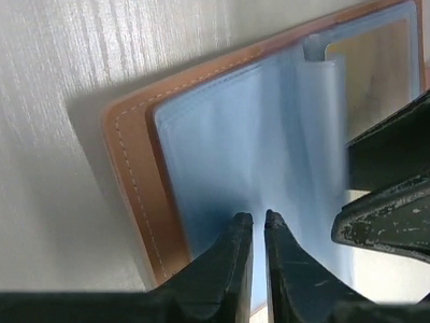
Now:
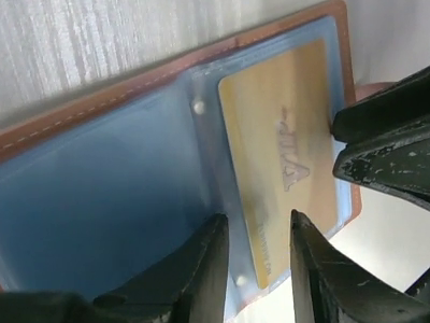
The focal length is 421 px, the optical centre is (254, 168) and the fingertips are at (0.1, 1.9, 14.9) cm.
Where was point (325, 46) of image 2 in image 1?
[407, 26]
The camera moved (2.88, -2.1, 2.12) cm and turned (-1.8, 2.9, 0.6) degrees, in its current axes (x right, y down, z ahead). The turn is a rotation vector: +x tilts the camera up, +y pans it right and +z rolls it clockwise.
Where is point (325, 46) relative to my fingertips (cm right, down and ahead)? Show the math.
In image 1: (407, 26)
Lens distortion: small
With the camera's turn undone = (407, 26) rotated by (1.8, -2.9, -0.6) degrees = (383, 12)
Disparity in x = 383 - 325 = 58 px
Pixels from centre = 383 - 254 = 129 px
Depth = (focal length × move right - pixels from centre × move ahead) / disparity = (421 × 2.88 - 129 × 2.12) / 58 = (1212.48 - 273.48) / 58 = 939 / 58 = 16.2 cm
Right of the camera = (x - centre x) × depth / focal length = (325 - 254) × 16.2 / 421 = 2.7 cm
Down from the camera = (y - centre y) × depth / focal length = (46 - 168) × 16.2 / 421 = -4.7 cm
Offset = (right, down, depth) - fingertips = (2.7, -4.7, 16.2) - (0.1, 1.9, 14.9) = (2.6, -6.6, 1.3) cm
Between the fingers? no
